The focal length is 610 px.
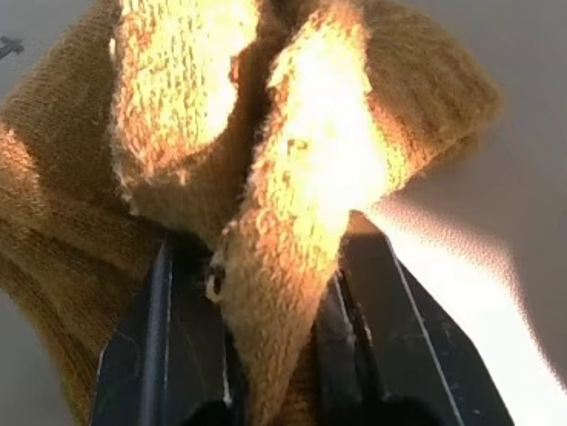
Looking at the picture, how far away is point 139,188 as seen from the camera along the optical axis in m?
0.072

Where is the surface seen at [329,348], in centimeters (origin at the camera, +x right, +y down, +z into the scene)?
(0.5, 1.4, 6.5)

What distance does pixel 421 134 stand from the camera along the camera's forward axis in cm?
9.4

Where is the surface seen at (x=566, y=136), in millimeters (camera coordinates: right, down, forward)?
(47, -13, 107)

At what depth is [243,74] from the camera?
72mm

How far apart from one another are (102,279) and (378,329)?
41 mm

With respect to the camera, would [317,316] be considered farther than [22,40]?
No

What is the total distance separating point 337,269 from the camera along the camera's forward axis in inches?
2.81

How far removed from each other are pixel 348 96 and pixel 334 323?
1.00 inches

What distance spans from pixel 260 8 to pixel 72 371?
0.059 meters

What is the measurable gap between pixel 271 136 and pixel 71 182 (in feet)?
0.125

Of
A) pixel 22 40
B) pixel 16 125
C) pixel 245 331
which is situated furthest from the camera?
pixel 22 40

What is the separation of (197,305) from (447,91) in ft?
0.175

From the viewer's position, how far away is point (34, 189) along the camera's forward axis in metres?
0.086

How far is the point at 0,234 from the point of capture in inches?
3.39

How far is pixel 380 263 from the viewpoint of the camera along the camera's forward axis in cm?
7.4

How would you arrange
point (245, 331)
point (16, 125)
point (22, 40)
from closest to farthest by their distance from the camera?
1. point (245, 331)
2. point (16, 125)
3. point (22, 40)

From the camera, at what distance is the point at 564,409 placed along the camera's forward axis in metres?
0.093

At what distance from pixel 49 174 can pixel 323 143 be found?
4.5 centimetres

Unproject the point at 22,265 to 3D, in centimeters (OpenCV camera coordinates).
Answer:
(-3.9, 0.8, 8.6)

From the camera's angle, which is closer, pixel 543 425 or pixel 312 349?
pixel 312 349

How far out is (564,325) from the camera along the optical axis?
0.098 meters
